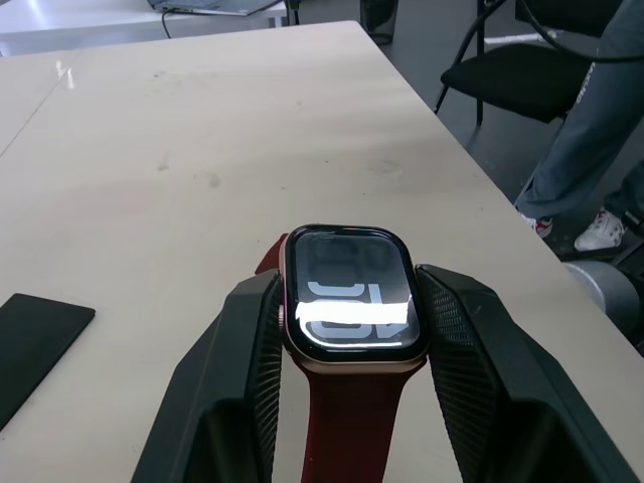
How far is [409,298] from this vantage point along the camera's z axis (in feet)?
0.307

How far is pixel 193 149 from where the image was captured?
1.159 feet

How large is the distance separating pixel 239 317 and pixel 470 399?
43 mm

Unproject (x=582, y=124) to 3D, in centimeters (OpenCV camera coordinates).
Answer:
(66.1, -29.8, 95.9)

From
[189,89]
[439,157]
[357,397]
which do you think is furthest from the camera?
[189,89]

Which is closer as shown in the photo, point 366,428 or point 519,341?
point 519,341

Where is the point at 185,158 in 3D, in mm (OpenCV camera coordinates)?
(-112, -74, 342)

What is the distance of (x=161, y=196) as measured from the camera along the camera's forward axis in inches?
11.84

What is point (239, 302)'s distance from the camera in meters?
0.079

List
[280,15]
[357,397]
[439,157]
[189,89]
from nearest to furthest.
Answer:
[357,397], [439,157], [189,89], [280,15]

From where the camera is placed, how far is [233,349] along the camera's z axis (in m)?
0.066

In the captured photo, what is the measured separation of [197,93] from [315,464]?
0.446m

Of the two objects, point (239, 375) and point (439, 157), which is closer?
point (239, 375)

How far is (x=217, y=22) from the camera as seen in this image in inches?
33.51

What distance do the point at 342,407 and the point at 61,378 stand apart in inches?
6.74

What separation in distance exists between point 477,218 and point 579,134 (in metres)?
0.934

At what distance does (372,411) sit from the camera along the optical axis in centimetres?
8.6

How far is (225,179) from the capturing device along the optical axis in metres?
0.314

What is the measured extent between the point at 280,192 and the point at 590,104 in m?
0.985

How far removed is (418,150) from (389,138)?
0.031 m

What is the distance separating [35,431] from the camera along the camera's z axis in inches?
6.87

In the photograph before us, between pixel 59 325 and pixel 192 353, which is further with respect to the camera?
pixel 59 325

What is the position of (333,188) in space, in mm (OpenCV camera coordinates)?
(13, -42, 297)
